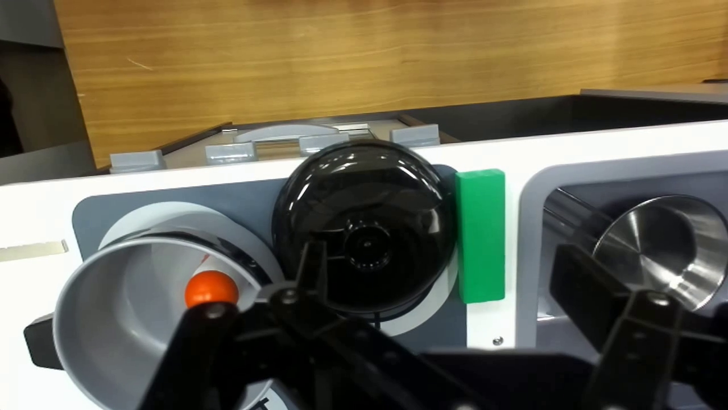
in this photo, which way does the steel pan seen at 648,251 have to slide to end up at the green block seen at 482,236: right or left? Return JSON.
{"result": "left"}
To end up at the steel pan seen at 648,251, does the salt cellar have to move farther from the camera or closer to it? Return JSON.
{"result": "farther"}
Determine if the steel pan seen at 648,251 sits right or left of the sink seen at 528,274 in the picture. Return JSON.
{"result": "right"}
